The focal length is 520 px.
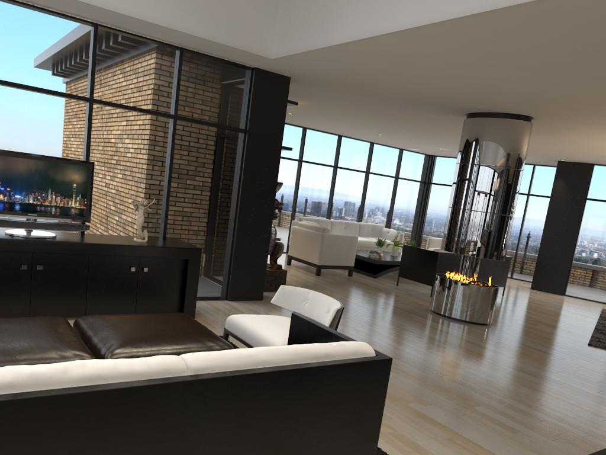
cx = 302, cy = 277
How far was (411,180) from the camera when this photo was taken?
43.7 feet

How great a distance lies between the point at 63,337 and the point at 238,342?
6.74ft

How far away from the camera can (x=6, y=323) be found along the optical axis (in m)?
3.02

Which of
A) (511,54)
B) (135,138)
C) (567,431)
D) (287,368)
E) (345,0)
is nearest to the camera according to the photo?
(287,368)

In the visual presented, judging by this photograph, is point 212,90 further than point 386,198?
No

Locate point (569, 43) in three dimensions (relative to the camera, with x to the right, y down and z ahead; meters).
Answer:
(1.89, -1.66, 3.71)

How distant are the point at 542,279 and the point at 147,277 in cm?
896

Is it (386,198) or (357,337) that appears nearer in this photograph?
(357,337)

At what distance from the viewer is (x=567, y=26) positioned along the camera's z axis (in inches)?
134

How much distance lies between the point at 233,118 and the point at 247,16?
1153 millimetres

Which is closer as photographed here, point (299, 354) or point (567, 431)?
point (299, 354)

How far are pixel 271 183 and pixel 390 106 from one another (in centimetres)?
220

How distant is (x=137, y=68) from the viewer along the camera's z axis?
5.30 m

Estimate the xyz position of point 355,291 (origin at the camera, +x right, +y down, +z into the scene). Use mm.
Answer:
(818, 221, 8159)

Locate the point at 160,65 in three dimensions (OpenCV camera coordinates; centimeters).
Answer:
(-148, -220, 542)

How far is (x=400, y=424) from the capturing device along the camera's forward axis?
3.56m

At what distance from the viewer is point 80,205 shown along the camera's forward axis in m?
4.82

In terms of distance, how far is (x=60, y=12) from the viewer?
477 centimetres

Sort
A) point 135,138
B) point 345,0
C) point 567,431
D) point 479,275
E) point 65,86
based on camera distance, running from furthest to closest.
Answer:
point 479,275 > point 135,138 > point 65,86 > point 345,0 > point 567,431

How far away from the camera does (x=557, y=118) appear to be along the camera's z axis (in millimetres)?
6430

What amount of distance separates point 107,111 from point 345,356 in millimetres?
4103

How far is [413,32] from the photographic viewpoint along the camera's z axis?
12.9ft

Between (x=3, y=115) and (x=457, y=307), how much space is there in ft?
18.5
